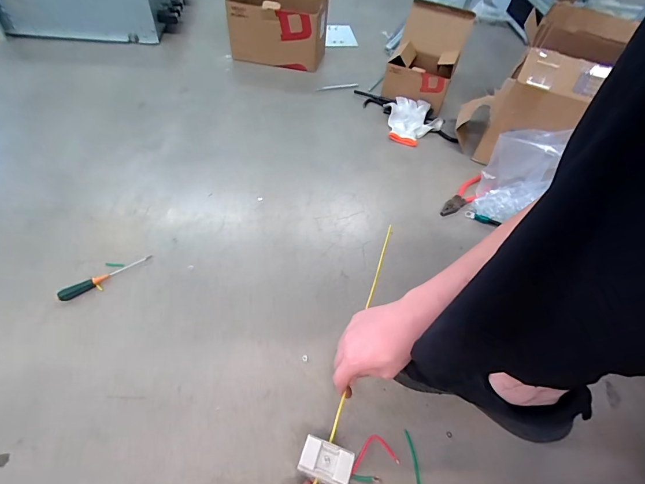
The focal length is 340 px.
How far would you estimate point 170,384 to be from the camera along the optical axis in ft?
1.629

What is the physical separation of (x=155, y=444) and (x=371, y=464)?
28.9cm

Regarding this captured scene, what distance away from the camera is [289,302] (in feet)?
1.938

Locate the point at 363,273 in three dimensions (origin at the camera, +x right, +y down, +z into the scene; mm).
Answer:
(76, 58, 629)

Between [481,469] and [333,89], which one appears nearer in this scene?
[481,469]

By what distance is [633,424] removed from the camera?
1.700 ft

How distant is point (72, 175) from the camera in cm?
74.0

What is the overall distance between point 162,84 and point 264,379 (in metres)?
0.897

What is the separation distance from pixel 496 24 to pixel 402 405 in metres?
1.548

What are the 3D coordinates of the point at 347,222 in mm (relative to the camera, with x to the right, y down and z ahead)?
(53, -41, 703)

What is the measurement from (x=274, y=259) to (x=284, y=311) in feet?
0.350

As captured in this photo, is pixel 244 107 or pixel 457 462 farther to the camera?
pixel 244 107

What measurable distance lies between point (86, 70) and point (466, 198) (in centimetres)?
109.1

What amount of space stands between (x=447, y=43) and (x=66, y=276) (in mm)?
1043

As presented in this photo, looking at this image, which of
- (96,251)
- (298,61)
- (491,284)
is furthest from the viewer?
(298,61)

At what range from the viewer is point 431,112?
2.999ft

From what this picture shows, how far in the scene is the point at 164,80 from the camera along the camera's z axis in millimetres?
1010

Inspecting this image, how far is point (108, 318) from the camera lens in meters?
0.543

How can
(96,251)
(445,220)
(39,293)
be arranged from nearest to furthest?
1. (39,293)
2. (96,251)
3. (445,220)

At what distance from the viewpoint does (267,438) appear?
1.524 ft

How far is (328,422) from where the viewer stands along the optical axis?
1.580 feet

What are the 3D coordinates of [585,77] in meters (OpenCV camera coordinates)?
(0.500, -0.313, 0.638)

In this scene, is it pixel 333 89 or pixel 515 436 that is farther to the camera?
pixel 333 89
